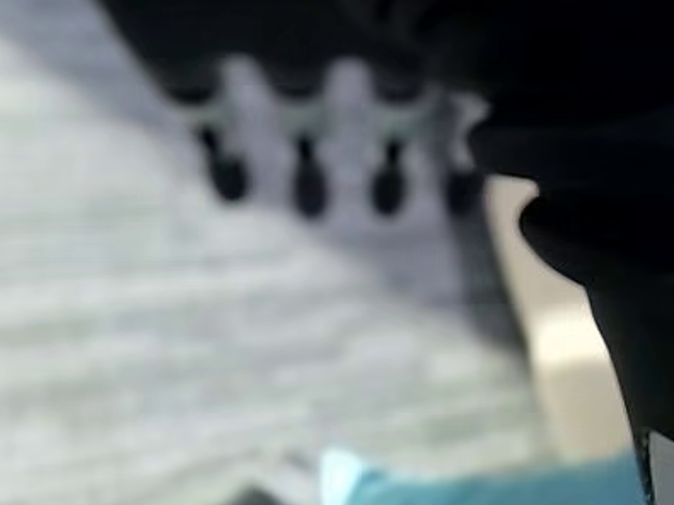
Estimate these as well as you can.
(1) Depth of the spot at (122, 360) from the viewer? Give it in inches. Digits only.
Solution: 22.5
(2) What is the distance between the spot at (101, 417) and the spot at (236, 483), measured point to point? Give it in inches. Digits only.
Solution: 6.0
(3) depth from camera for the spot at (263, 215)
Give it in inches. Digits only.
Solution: 25.3
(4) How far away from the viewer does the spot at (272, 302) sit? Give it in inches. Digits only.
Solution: 24.2
